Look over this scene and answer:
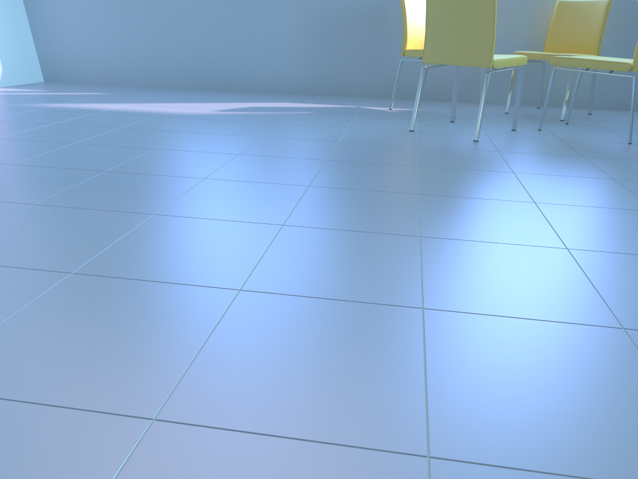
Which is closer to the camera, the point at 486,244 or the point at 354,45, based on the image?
the point at 486,244

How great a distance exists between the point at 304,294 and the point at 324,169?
1.01m

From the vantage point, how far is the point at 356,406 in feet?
2.48

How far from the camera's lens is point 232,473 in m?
0.64

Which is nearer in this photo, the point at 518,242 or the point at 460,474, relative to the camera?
the point at 460,474

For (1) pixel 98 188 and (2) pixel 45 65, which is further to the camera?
(2) pixel 45 65

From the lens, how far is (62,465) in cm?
64

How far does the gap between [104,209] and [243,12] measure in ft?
9.82

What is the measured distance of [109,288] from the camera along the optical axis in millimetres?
1068

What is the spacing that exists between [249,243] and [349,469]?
738 millimetres

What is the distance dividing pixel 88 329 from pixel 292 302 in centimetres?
35

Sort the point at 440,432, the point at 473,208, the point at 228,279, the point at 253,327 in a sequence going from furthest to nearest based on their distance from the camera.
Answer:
1. the point at 473,208
2. the point at 228,279
3. the point at 253,327
4. the point at 440,432

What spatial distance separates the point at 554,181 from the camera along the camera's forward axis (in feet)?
6.39

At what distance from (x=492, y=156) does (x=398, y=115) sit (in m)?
1.15

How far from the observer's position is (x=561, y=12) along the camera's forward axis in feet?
11.7

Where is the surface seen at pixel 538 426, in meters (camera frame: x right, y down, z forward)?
(0.29, 0.25, 0.73)

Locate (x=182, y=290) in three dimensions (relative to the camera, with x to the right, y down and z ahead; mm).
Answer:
(-263, 99, 1068)

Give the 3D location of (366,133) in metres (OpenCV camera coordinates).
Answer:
(0.23, -0.52, 2.72)

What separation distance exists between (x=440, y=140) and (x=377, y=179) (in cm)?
86

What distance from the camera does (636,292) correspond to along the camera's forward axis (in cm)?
112

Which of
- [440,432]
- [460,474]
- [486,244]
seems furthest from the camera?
[486,244]

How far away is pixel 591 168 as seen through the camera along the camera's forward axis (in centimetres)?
216

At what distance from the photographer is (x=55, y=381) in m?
0.79
